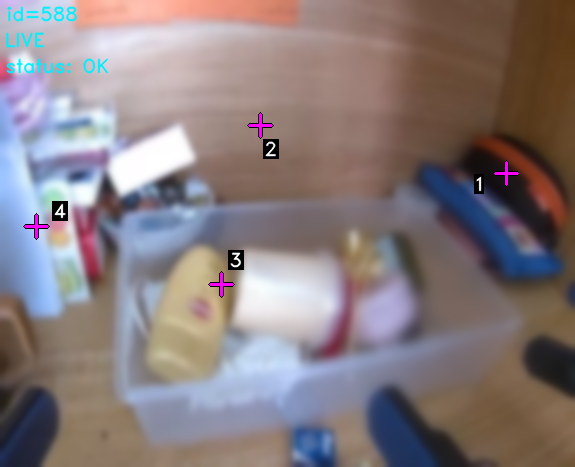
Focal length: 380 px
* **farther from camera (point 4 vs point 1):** point 1
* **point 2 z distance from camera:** 38.9 cm
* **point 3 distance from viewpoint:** 25.0 cm
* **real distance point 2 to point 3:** 20.3 cm
